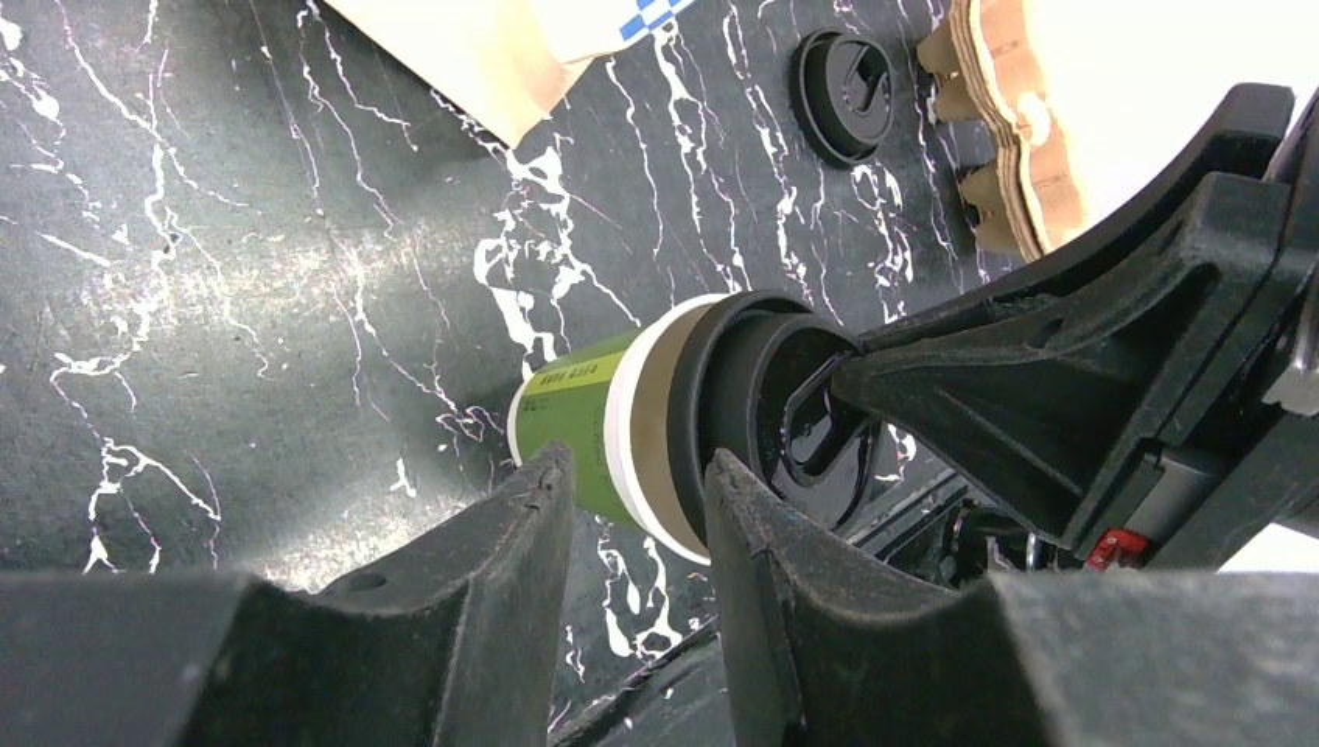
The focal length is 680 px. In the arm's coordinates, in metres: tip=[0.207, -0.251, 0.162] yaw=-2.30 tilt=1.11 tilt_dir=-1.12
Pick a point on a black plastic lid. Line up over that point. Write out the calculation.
Black plastic lid: pixel (840, 81)
Spot straight below the gripper: (414, 452)
Error right in the image ~ 0.245 m
Error up in the image ~ 0.227 m
Image right, in the arm's axes = (cos(yaw), sin(yaw)) = (cos(-2.30), sin(-2.30)) = (-0.666, -0.746)
Image up, in the arm's axes = (-sin(yaw), cos(yaw)) = (0.746, -0.666)
Move = error right * image right + error up * image up = 0.245 * (-0.666, -0.746) + 0.227 * (0.746, -0.666) = (0.006, -0.334) m
New position = tip + move = (0.207, -0.251) + (0.006, -0.334) = (0.213, -0.585) m
Length of the move = sqrt(0.006**2 + (-0.334)**2) = 0.334 m
Lined up already (within 0.02 m)? 0.334 >= 0.02, so no
